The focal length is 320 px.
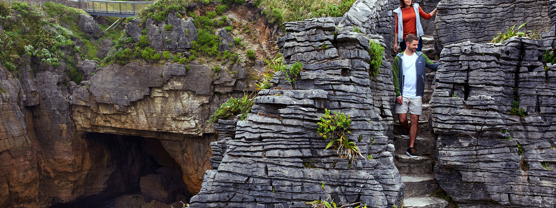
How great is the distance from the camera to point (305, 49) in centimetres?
594

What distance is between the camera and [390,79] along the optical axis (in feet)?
22.5

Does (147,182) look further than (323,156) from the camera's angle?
Yes

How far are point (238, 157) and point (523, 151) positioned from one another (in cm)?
541

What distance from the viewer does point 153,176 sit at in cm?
1982

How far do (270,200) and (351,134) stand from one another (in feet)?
5.92

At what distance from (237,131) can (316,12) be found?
814 cm

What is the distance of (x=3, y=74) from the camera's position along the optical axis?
15.0 metres

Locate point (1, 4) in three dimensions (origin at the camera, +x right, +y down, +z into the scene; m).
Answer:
(-13.33, -4.80, 16.33)

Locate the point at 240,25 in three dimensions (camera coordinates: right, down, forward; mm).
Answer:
(-1812, -3866, 16005)

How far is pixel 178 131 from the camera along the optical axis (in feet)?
51.8

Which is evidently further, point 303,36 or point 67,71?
point 67,71

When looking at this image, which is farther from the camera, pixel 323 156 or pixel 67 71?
pixel 67 71

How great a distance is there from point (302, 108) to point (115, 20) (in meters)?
20.4

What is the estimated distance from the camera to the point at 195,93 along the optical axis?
1544cm

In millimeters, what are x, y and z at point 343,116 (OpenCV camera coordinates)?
(1129, 218, 5407)

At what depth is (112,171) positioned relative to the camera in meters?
19.4

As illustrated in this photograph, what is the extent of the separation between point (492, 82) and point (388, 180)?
2.87 metres

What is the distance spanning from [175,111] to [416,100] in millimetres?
12037

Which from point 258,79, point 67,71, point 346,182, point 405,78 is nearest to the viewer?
point 346,182

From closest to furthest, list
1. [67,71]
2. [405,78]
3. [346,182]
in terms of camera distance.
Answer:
[346,182]
[405,78]
[67,71]

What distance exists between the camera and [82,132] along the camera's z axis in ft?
57.6

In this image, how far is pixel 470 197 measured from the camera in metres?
5.94
